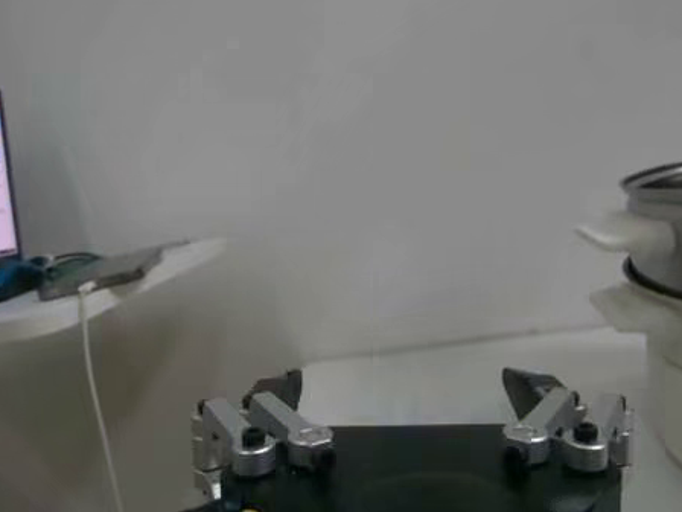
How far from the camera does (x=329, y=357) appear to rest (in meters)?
0.760

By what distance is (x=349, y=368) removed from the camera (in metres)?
0.703

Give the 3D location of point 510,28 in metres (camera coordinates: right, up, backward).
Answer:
(0.215, 0.287, -0.618)

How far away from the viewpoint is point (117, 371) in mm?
847

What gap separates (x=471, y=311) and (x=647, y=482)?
1.180 ft

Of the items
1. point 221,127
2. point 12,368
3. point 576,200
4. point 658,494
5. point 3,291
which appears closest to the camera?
point 658,494

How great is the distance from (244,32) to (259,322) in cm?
41.4

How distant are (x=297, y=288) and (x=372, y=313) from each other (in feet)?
0.383

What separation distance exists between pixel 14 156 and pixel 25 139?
0.035 m

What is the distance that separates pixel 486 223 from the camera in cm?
67.1

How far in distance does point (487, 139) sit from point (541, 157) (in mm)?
74

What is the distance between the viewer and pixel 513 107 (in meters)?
0.635

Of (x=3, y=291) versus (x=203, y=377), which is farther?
(x=203, y=377)

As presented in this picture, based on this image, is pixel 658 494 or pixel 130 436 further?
pixel 130 436

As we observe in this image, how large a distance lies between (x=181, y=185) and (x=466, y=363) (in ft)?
1.584

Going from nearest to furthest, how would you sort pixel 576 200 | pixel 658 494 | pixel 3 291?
1. pixel 658 494
2. pixel 3 291
3. pixel 576 200

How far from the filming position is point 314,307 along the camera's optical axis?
751mm

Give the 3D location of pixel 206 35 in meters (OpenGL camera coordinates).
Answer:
(-0.186, 0.305, -0.709)

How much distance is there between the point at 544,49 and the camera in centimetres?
61.3

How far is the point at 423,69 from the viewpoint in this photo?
65.1 centimetres

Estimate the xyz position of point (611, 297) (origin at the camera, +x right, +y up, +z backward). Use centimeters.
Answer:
(21.3, -3.3, -37.8)

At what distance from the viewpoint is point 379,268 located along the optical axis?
0.717 meters
